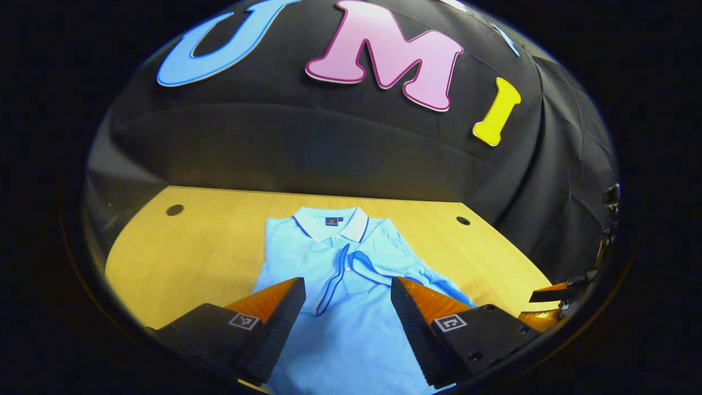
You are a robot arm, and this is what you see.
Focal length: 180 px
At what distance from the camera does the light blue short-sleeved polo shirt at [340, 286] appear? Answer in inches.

8.7

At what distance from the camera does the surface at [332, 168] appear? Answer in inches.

16.7

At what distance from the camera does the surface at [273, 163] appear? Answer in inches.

15.1

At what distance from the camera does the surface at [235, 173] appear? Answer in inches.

14.7

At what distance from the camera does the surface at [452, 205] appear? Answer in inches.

22.7

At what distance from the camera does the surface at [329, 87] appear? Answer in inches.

11.3

